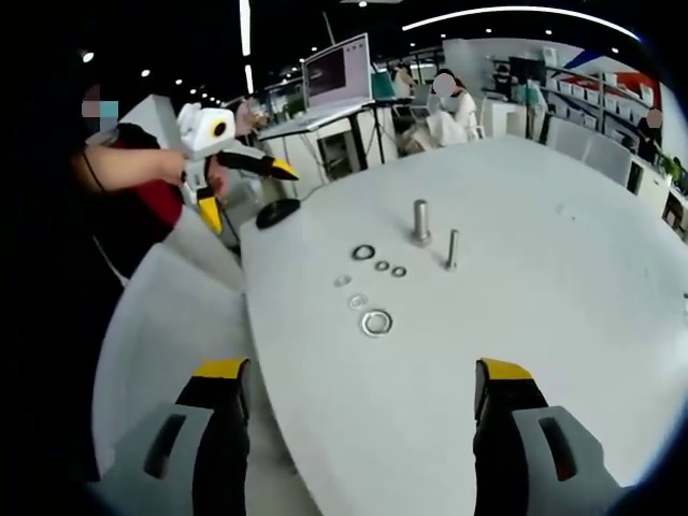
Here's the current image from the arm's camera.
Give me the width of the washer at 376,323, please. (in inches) roughly 1.3 in
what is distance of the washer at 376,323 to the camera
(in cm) roughly 24.5 cm
